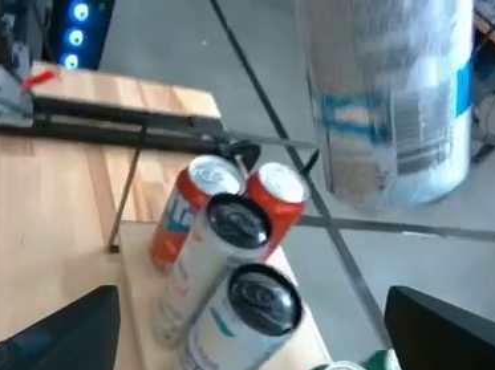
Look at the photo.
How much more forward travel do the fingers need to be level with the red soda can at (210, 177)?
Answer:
Around 28.7 cm to go.
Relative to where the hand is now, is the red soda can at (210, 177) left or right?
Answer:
Hmm, left.
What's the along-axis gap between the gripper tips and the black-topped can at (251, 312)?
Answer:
About 13.4 cm.
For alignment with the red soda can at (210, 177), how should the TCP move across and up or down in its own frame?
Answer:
Aligning the claw with the red soda can at (210, 177) in the end effector's frame takes 2.3 cm to the left and 3.1 cm down.
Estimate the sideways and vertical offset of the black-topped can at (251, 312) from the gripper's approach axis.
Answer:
You'd move 0.6 cm to the right and 8.0 cm down.
